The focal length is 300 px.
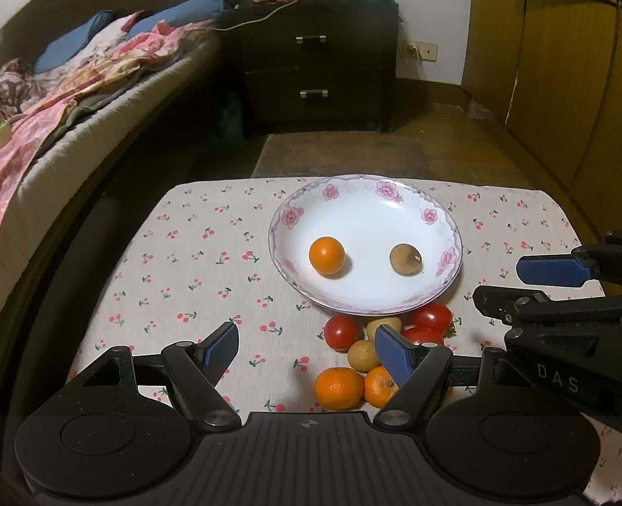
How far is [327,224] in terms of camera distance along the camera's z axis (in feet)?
1.05

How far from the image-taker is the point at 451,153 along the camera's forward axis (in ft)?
3.08

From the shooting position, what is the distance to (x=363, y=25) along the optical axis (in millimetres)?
724

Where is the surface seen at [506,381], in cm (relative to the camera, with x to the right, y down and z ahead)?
(6.0, 3.9, 7.1)

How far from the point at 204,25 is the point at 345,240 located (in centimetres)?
84.0

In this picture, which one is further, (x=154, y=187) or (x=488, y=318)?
(x=154, y=187)

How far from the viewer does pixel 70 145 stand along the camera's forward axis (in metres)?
0.25

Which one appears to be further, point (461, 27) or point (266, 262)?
point (461, 27)

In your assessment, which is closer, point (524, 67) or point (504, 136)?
point (524, 67)

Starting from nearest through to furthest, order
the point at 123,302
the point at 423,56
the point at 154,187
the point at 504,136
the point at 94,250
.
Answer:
1. the point at 123,302
2. the point at 94,250
3. the point at 154,187
4. the point at 504,136
5. the point at 423,56

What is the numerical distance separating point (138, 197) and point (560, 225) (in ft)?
2.06

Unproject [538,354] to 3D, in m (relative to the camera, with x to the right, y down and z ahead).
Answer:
(0.085, 0.037, 0.083)

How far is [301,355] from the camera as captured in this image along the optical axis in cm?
23.2

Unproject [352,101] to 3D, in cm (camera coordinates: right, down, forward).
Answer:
(14.3, -52.7, 94.0)

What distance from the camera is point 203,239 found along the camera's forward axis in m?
0.33

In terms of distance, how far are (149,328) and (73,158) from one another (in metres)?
0.22

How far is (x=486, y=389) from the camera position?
0.208 ft

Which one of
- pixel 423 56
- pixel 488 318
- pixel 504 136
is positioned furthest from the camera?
pixel 423 56

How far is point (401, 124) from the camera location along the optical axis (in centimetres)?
108.6

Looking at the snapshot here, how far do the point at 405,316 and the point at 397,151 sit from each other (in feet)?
1.03

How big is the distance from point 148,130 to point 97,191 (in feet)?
0.60

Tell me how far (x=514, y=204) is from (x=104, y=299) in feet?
1.70

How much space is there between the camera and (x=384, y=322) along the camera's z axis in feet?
0.72
